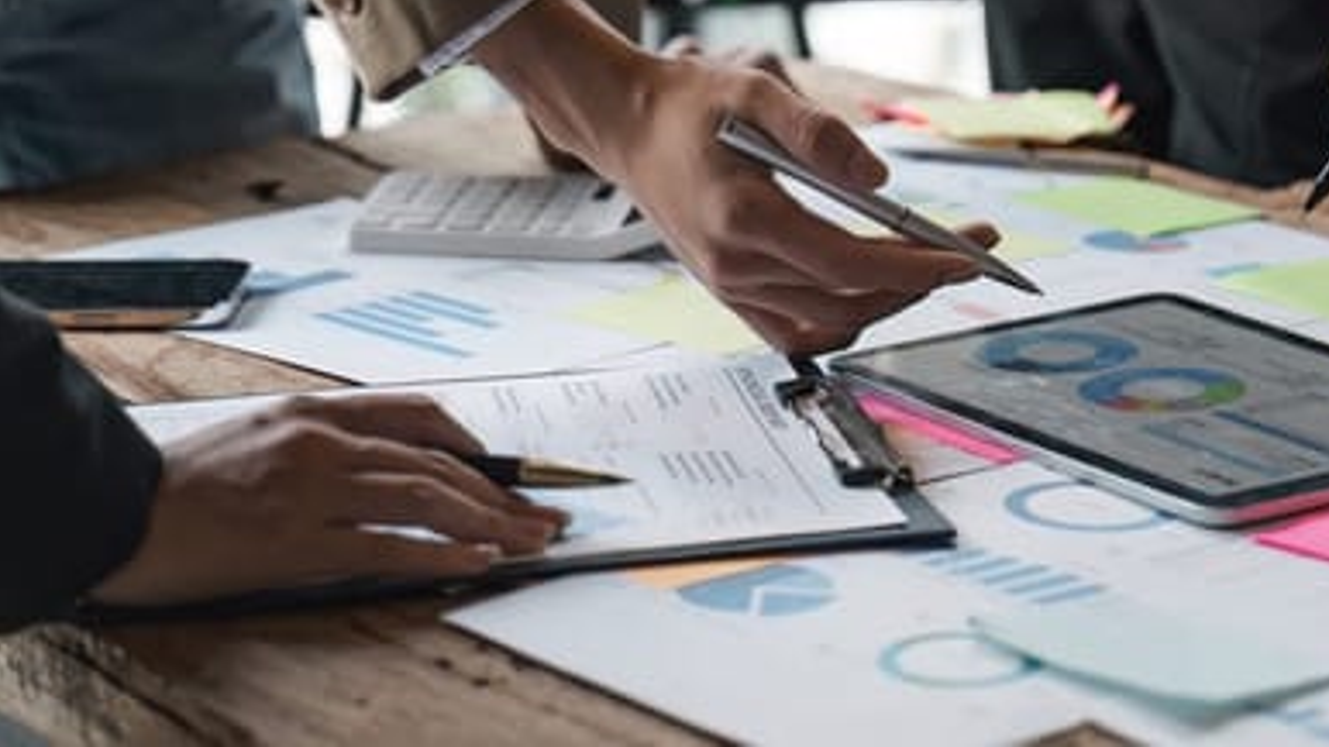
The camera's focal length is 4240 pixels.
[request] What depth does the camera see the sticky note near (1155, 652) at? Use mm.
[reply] 1179 mm.
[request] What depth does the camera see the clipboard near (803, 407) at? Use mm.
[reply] 1377 mm.
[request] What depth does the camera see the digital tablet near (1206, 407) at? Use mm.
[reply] 1371 mm.
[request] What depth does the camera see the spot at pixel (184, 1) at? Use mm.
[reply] 1933 mm.
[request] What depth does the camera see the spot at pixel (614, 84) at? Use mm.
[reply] 1431 mm.
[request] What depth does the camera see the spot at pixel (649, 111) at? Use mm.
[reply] 1422 mm.
